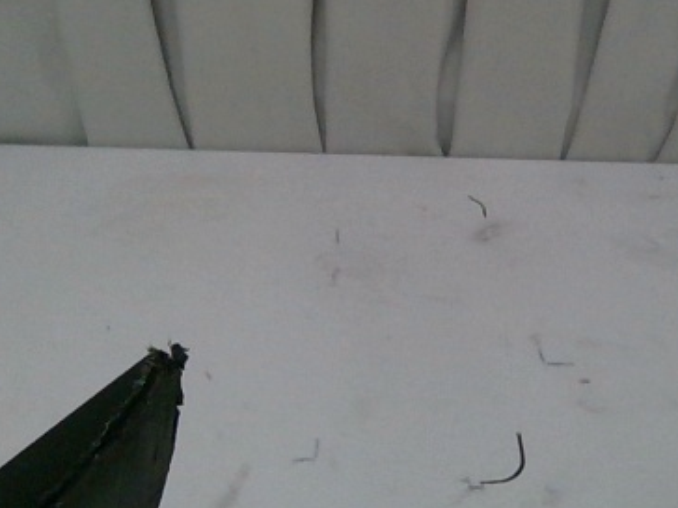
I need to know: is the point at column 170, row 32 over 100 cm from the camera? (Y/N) N.
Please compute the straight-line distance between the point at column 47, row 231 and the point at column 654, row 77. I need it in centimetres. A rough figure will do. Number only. 52
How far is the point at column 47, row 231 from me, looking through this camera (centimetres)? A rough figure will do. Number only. 60
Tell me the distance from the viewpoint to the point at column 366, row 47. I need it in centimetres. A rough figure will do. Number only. 61
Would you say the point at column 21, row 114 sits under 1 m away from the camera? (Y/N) Y.
